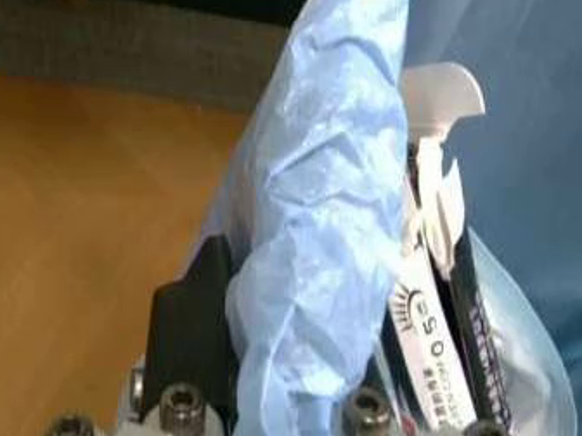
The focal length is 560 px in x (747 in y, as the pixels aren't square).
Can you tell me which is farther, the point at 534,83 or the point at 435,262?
the point at 534,83

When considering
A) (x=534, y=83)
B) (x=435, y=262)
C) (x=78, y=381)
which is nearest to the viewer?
(x=435, y=262)

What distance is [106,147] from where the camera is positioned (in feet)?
3.475

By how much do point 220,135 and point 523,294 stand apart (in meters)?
1.031

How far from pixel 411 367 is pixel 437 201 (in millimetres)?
31

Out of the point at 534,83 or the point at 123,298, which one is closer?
the point at 534,83

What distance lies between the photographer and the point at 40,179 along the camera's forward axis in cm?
96.3

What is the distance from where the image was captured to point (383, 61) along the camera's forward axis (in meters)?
0.101

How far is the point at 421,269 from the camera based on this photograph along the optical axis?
5.38 inches

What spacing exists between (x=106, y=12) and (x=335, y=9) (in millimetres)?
1035

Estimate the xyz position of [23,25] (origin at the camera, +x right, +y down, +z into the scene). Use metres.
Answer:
(-0.487, -0.267, 0.984)

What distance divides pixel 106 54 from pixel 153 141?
155mm

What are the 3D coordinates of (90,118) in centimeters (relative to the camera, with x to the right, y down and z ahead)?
(-39.0, -14.7, 106.8)

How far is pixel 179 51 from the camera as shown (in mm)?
1136

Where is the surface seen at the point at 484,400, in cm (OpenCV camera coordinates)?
(4.7, 3.4, 14.4)

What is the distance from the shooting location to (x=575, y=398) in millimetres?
229

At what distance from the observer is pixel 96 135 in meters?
1.060

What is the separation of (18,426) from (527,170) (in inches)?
31.26

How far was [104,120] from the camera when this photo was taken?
1.084 metres

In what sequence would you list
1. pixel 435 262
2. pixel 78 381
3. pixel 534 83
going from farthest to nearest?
pixel 78 381 → pixel 534 83 → pixel 435 262

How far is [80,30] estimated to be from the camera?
1033 millimetres

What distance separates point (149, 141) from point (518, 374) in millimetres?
986
